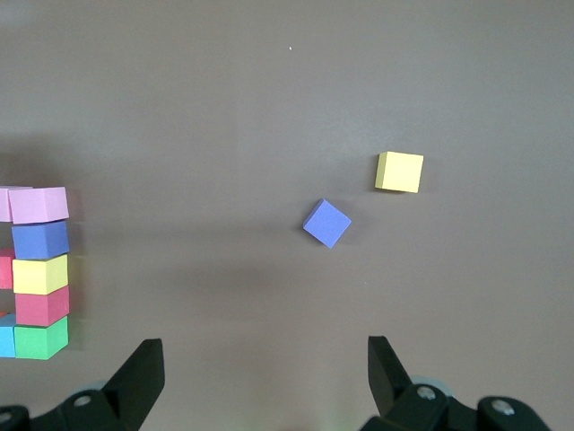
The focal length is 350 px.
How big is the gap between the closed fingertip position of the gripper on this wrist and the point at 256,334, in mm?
551

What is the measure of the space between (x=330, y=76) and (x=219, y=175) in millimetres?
269

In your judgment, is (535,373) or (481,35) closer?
(481,35)

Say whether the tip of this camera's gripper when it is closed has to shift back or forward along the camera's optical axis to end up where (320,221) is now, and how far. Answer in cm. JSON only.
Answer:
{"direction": "forward", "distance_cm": 42.7}

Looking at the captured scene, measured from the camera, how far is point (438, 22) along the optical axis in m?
0.599

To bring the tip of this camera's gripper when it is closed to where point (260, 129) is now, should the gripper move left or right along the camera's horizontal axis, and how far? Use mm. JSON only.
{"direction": "left", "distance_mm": 41}

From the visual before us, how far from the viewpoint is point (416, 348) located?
26.63 inches

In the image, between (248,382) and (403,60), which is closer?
(403,60)

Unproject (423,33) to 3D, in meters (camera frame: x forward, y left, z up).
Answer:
(0.602, -0.235, 0.320)

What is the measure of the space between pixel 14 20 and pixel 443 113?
790mm

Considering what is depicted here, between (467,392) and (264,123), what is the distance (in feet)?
2.161

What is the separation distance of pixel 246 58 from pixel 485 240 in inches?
21.71

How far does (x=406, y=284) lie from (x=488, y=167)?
0.855 ft

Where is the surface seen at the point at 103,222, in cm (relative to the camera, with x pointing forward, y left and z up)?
(66.7, 35.9, -1.0)

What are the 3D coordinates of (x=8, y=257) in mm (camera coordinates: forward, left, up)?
(624, 509, -73)

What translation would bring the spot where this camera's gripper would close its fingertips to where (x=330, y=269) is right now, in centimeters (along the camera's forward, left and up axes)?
(49.9, -9.0, -4.1)

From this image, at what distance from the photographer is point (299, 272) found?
666mm

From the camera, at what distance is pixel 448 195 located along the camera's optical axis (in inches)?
25.06

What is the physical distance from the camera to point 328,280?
0.666 metres

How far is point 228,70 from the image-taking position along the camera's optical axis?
24.45 inches

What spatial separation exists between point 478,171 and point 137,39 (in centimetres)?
66.2

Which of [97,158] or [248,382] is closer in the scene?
[97,158]

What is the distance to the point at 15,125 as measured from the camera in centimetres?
64.8

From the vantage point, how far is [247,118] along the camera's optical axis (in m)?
0.631

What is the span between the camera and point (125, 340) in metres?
0.696
